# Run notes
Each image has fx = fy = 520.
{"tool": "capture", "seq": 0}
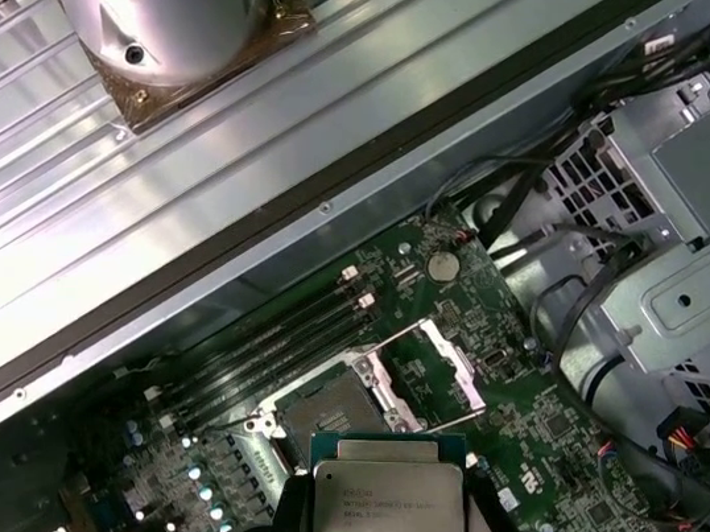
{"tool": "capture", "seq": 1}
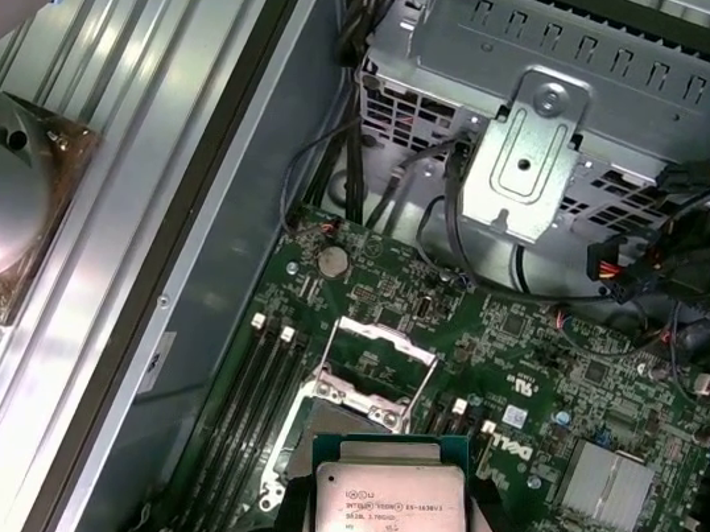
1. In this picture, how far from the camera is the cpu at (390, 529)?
142 millimetres
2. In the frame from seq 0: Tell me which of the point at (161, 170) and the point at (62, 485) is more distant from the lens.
the point at (161, 170)
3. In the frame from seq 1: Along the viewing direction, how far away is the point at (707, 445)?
322 millimetres
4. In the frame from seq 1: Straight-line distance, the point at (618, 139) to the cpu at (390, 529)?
225 millimetres
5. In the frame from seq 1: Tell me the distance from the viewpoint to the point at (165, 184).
377 millimetres
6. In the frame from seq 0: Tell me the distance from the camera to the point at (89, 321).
195 millimetres
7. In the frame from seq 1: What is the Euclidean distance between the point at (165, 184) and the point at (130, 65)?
99 millimetres
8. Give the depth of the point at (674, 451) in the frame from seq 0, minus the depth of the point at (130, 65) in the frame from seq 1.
-85 millimetres
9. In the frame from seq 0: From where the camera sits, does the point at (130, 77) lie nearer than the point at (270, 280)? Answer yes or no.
no
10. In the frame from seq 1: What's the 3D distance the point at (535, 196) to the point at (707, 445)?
199 millimetres
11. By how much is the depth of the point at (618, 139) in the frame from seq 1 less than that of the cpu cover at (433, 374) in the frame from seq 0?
66 millimetres
